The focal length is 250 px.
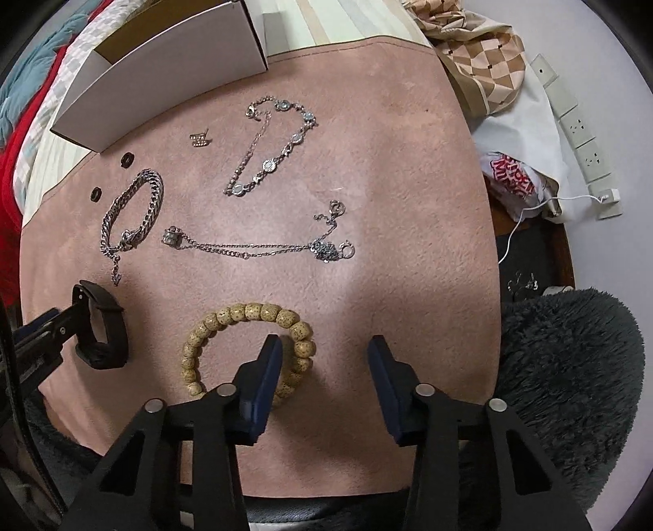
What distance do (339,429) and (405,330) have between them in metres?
0.069

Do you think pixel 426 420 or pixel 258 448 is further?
pixel 258 448

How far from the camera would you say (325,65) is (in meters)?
0.133

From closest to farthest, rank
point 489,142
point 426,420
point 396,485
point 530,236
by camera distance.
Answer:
point 426,420, point 396,485, point 489,142, point 530,236

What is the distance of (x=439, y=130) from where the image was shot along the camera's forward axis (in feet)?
0.421

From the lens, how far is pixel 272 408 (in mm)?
130

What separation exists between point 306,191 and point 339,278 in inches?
1.98

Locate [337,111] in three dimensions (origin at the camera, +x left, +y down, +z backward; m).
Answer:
(-0.008, -0.103, -0.132)

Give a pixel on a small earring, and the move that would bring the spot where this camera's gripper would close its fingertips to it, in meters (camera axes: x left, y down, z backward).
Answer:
(200, 139), offset (0.085, -0.130, -0.008)

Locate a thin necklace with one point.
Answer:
(245,249)

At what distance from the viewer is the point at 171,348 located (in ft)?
0.443

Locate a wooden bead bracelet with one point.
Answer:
[229,315]

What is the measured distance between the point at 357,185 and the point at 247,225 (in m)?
0.064

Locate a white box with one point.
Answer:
(163, 61)

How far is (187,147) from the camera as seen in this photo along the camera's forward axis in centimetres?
13.8

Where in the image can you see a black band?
[110,347]

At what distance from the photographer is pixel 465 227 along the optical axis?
0.127 m

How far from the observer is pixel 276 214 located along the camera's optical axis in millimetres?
132

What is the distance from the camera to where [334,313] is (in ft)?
0.425

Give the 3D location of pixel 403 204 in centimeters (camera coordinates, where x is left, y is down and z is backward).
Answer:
(-4.3, -4.0, -12.9)

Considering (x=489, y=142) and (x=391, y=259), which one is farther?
(x=489, y=142)

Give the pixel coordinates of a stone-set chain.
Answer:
(269,166)

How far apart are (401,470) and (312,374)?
0.094 m
